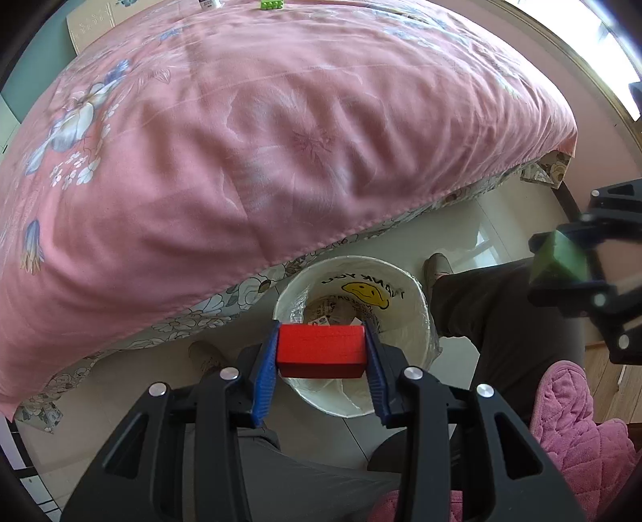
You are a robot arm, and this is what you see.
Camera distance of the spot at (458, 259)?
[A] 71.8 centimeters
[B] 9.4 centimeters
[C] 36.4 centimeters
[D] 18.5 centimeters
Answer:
A
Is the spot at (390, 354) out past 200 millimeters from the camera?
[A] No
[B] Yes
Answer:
A
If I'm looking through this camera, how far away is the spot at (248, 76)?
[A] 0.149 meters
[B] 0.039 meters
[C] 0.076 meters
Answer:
A
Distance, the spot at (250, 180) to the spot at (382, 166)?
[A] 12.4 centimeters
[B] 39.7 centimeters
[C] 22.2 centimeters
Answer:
A
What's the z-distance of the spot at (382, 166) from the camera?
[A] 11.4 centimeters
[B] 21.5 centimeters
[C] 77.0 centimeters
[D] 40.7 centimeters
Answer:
B
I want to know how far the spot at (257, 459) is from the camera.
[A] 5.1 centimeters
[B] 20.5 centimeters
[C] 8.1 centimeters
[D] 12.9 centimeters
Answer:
B
